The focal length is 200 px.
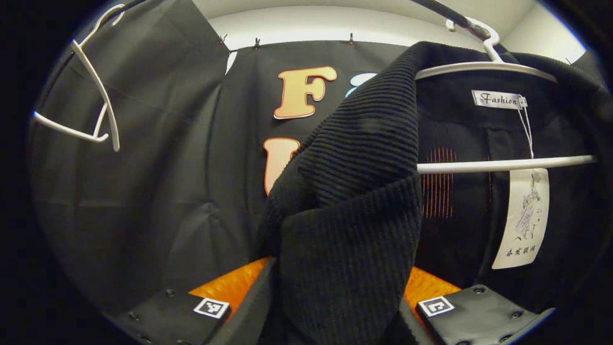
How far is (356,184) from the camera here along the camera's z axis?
9.4cm

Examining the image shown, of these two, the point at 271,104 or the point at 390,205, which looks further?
the point at 271,104

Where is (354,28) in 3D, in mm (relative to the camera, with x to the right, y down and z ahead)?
(385, -1437, 1266)

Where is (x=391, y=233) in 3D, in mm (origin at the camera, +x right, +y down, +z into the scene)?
(38, 32, 82)

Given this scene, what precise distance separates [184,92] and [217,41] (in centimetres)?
49.3

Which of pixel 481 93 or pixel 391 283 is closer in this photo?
pixel 391 283

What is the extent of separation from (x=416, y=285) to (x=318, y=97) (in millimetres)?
905

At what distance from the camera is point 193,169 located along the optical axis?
78.3 cm

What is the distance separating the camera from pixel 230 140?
2.956 feet

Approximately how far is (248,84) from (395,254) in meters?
1.102

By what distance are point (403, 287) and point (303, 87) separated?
963mm

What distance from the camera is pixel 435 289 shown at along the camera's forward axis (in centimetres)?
7.4

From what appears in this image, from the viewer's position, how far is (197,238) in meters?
0.750

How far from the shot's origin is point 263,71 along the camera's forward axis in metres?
0.940

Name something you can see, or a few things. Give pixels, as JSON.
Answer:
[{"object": "empty hanger", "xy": [99, 82]}, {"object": "white hanger", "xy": [492, 65]}]

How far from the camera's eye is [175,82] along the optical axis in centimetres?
63.1

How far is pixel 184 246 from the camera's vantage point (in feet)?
2.264

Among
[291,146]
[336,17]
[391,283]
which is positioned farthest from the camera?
[336,17]
